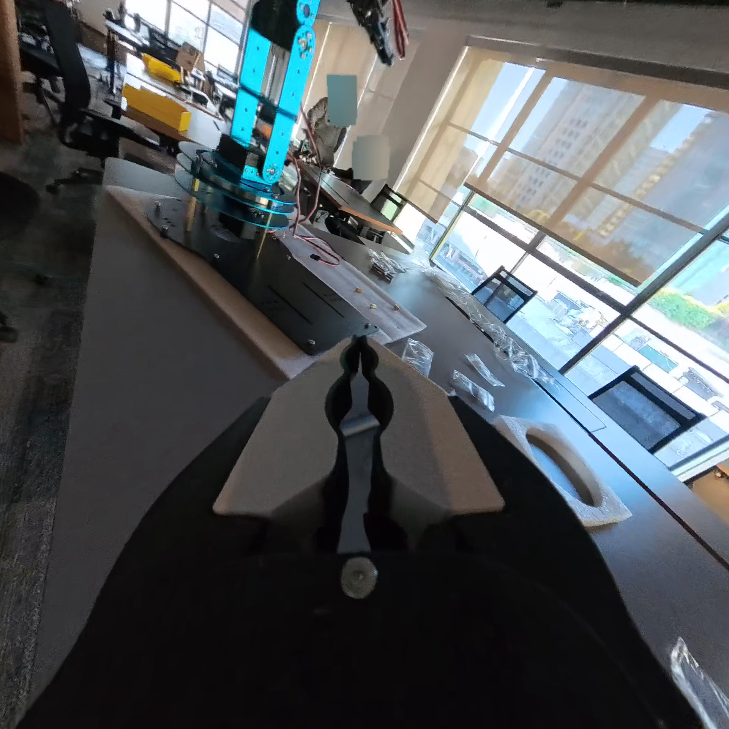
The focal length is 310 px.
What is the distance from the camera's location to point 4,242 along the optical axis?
1561mm

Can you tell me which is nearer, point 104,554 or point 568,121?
point 104,554

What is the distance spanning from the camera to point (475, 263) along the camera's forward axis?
4.109m

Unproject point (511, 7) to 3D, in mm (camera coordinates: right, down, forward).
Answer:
(1655, -4023, 3449)

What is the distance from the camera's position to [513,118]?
3718 millimetres

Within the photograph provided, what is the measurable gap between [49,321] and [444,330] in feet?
5.775

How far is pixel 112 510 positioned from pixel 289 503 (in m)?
0.120

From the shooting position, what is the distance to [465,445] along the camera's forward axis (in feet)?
0.258

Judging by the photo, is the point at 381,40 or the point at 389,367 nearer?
the point at 389,367

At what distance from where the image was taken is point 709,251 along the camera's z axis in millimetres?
2494

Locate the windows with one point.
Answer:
[591,197]

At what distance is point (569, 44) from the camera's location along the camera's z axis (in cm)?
303.6

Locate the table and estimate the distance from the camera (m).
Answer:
(165, 355), 0.208 m

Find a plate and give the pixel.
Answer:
[276, 287]

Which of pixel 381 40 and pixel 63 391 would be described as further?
pixel 63 391

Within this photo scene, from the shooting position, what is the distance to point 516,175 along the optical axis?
368.8cm

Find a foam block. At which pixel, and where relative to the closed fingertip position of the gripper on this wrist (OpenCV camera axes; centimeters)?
(560, 469), offset (22.4, 13.2, 19.4)

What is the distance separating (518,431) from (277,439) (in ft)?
1.079

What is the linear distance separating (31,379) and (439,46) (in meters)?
5.836

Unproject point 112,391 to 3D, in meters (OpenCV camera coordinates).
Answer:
(-0.142, 0.015, 0.172)

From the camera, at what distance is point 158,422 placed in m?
0.172

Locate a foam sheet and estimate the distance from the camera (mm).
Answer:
(244, 315), 277 mm
